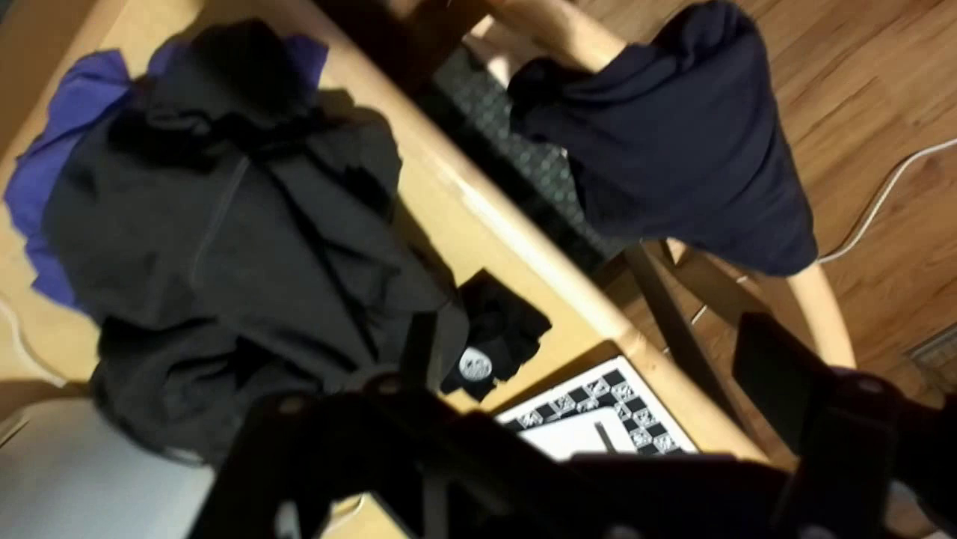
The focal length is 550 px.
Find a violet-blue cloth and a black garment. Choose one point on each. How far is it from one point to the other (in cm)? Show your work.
Violet-blue cloth: at (94, 87), depth ~ 42.4 cm
Black garment: at (250, 283), depth ~ 31.6 cm
Difference across the image ~ 22.3 cm
Depth difference = 42.4 - 31.6 = 10.8 cm
Total distance = sqrt(difference across the image**2 + depth difference**2) = sqrt(22.3**2 + 10.8**2) = 24.8 cm
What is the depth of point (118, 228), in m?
0.33
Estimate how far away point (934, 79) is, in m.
1.12
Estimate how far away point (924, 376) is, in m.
1.53
